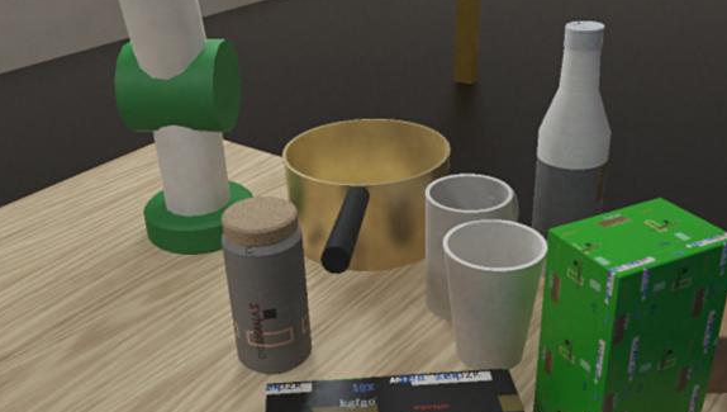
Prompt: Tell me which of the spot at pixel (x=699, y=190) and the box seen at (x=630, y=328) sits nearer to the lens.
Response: The box seen at (x=630, y=328)

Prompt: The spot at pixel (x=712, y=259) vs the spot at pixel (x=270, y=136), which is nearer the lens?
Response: The spot at pixel (x=712, y=259)

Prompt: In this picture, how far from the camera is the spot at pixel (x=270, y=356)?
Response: About 60.7 centimetres

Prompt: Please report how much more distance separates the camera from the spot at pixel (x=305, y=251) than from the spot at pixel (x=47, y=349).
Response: About 12.3 centimetres

